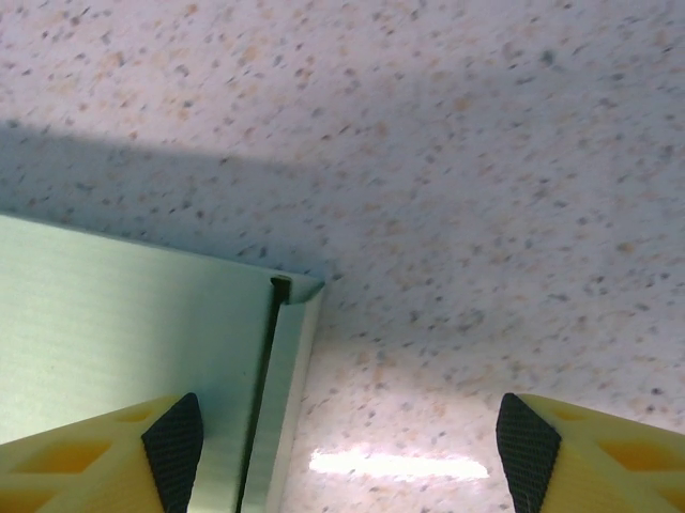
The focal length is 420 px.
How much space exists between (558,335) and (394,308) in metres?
0.05

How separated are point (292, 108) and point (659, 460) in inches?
4.73

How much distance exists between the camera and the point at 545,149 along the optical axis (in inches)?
4.69

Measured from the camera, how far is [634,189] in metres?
0.12

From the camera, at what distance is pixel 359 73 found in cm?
12.5

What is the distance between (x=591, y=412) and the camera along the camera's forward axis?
78 millimetres

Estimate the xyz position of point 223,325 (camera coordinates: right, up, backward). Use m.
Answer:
(-0.032, -0.017, -0.112)

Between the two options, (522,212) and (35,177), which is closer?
(522,212)

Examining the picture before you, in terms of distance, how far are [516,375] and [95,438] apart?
4.22 inches

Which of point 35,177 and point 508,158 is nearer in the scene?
point 508,158

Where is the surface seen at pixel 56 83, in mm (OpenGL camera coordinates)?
(-96, 59, -139)

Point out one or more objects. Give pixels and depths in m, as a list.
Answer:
- box (118, 321): 0.116 m

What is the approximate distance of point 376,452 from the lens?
5.12 inches

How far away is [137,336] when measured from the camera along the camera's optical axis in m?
0.12

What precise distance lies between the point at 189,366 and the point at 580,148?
0.407 ft

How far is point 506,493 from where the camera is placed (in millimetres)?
125

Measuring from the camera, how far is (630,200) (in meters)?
0.12
